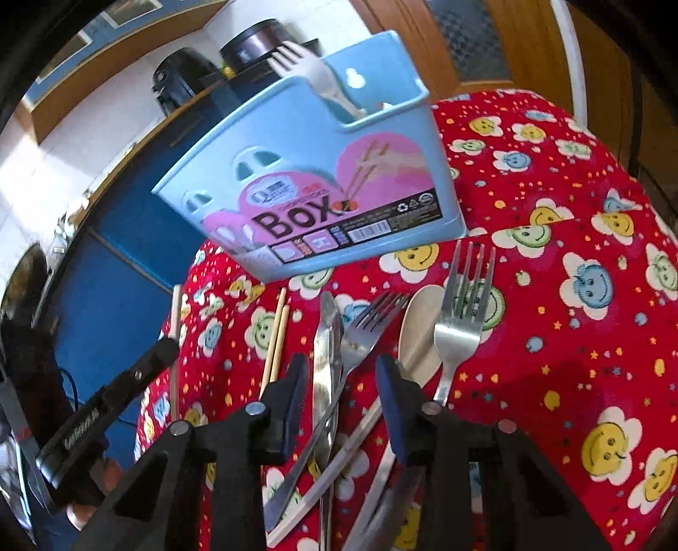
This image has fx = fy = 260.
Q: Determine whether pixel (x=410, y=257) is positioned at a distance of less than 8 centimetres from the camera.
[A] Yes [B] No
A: B
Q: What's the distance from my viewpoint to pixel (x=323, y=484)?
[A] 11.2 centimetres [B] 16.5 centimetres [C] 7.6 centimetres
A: A
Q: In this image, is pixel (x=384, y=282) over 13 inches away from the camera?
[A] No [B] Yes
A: A
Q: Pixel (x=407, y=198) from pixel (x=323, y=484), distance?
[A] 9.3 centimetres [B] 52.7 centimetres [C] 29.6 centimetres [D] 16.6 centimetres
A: D
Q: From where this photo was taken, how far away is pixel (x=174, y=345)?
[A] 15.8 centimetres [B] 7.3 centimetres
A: A
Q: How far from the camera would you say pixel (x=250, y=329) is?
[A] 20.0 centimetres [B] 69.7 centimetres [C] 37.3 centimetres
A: A
